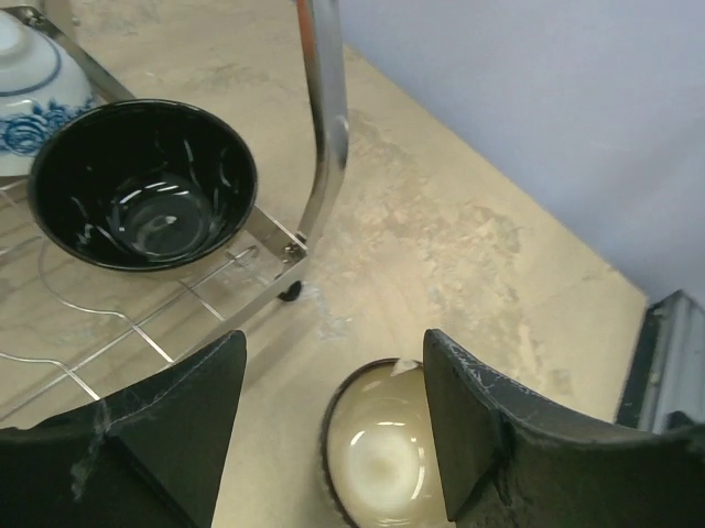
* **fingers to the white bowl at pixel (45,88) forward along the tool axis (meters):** 0.170
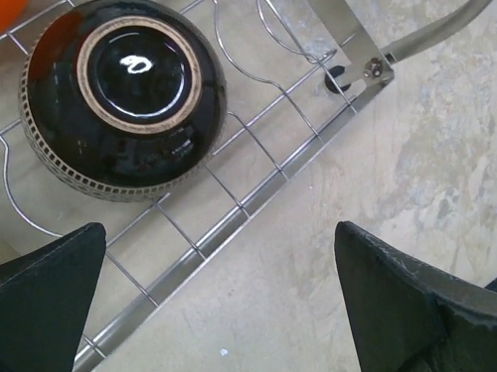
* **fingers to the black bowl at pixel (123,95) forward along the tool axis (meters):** 0.053
